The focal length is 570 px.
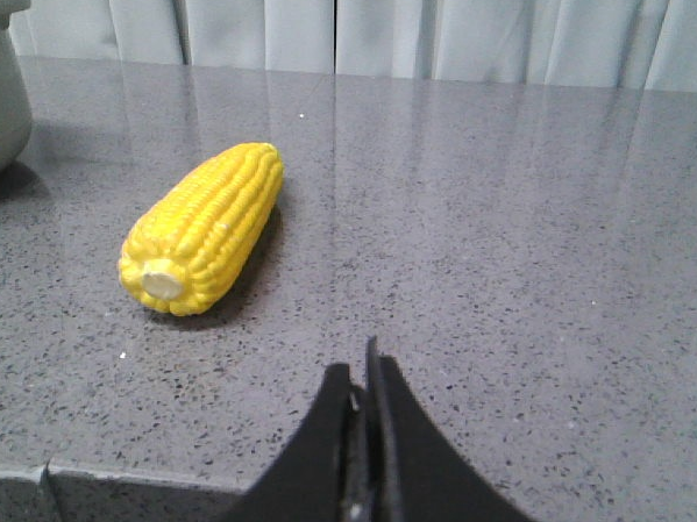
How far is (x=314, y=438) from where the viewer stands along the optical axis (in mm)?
85

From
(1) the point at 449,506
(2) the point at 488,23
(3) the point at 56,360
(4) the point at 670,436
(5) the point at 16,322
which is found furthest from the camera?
(2) the point at 488,23

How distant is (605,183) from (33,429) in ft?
1.30

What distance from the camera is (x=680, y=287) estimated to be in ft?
0.99

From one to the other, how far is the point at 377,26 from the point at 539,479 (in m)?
0.64

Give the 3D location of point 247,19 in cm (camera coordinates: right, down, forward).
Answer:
(-13.0, -31.0, 73.3)

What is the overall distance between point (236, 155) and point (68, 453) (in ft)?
0.61

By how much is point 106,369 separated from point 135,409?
2.9cm

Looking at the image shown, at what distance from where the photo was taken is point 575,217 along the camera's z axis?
37.4cm

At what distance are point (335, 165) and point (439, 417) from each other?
10.67 inches

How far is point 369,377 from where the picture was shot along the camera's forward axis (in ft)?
0.35

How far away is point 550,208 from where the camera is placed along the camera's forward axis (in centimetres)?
38.6

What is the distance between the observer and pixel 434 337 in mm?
259

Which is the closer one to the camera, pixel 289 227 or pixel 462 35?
pixel 289 227

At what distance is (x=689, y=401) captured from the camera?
22.8 centimetres

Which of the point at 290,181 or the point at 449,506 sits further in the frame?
the point at 290,181

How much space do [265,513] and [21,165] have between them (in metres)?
0.44

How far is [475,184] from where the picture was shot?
422mm

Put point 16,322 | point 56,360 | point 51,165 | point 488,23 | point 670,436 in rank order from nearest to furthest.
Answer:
point 670,436 < point 56,360 < point 16,322 < point 51,165 < point 488,23

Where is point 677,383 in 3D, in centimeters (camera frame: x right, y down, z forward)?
(13.5, 5.0, 23.8)

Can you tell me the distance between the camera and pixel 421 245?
33.4 cm

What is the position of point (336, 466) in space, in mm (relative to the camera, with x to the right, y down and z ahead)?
(-2, 27, 77)

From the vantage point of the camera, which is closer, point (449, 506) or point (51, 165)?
point (449, 506)
